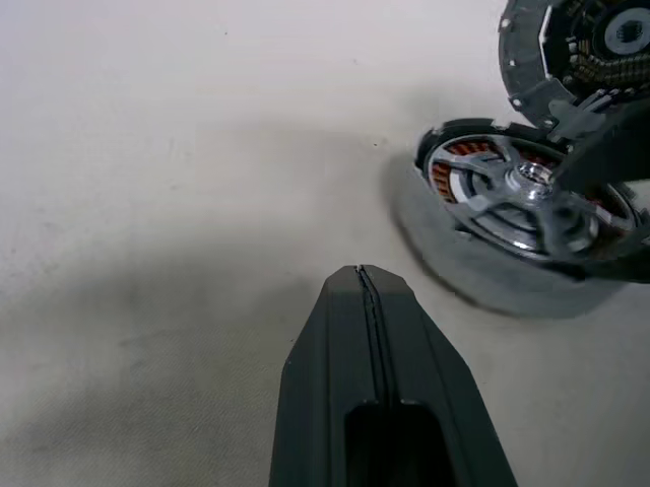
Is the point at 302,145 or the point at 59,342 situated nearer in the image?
the point at 59,342

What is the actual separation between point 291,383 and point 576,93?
160 mm

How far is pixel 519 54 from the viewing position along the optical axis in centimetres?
15.9

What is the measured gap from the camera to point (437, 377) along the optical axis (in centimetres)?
6.2

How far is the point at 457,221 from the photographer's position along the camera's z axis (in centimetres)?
14.5

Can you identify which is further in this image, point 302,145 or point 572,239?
point 302,145

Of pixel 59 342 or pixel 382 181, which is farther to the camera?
pixel 382 181

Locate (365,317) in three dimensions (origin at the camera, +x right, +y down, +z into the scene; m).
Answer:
(0.007, 0.013, 0.070)

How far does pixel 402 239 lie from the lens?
0.16 m

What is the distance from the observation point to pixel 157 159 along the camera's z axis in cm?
16.8

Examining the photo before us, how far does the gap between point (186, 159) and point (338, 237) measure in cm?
7.5

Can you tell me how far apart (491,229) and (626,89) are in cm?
7.0

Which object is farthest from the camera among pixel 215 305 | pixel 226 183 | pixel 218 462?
pixel 226 183

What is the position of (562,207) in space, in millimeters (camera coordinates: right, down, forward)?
(90, -15, 151)

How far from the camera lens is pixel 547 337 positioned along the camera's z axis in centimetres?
13.9

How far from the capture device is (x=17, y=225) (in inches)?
5.35

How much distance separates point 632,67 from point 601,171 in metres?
0.04

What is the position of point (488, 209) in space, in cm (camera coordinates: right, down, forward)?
(6.0, -1.3, 14.8)

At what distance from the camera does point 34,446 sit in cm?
9.6

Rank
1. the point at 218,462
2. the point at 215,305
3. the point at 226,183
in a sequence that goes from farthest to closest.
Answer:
the point at 226,183
the point at 215,305
the point at 218,462

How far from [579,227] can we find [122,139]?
0.19 meters

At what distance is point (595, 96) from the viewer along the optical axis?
0.15 meters

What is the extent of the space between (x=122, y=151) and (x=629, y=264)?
195 mm
